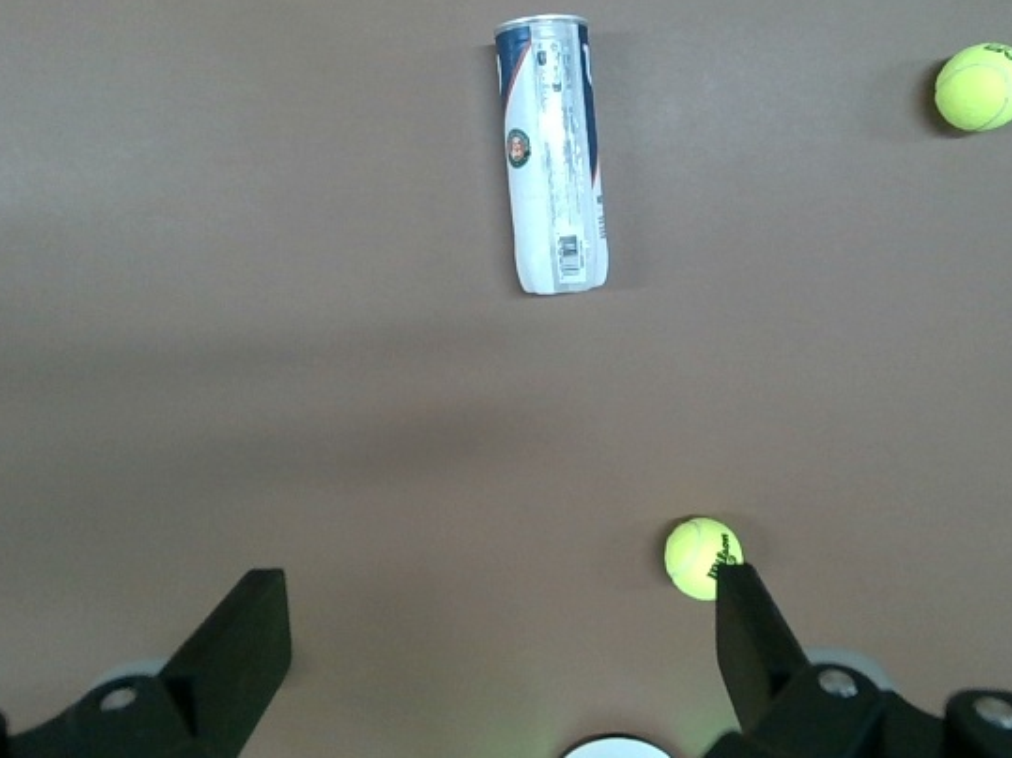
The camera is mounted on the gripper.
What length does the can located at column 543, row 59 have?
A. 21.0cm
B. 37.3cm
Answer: A.
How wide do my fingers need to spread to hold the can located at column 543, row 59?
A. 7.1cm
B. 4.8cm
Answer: A.
